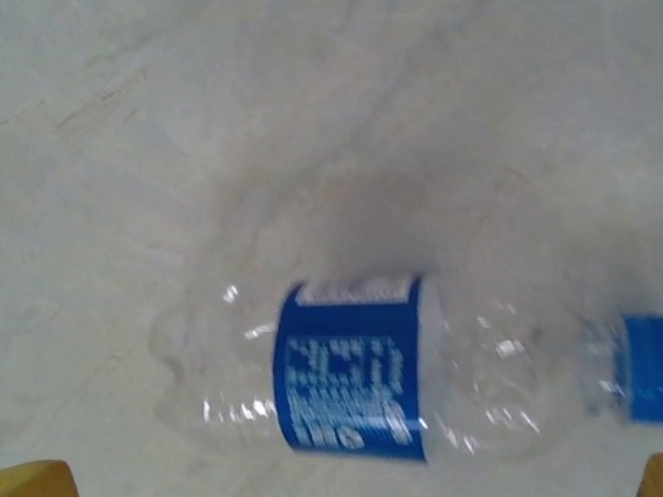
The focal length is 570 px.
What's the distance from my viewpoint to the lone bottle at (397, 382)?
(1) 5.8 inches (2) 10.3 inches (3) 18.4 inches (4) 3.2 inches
1
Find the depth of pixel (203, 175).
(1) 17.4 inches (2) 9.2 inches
2
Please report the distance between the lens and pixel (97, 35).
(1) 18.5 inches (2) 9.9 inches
2
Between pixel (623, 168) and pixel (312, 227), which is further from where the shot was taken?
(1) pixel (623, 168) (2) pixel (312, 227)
2
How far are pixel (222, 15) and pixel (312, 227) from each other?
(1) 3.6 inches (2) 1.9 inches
1
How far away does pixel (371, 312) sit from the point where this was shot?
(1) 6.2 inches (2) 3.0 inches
1
